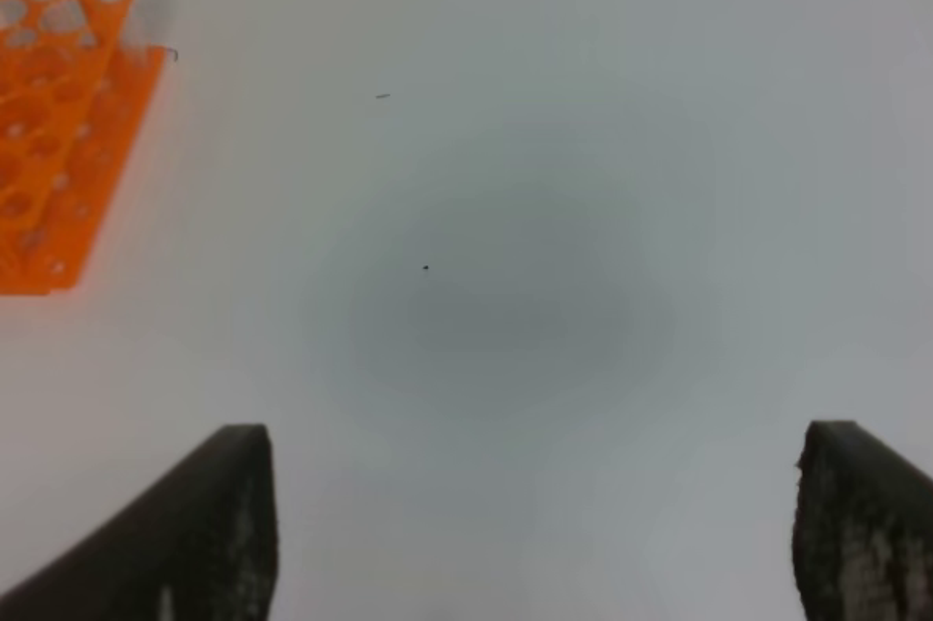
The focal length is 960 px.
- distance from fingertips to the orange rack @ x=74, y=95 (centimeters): 42
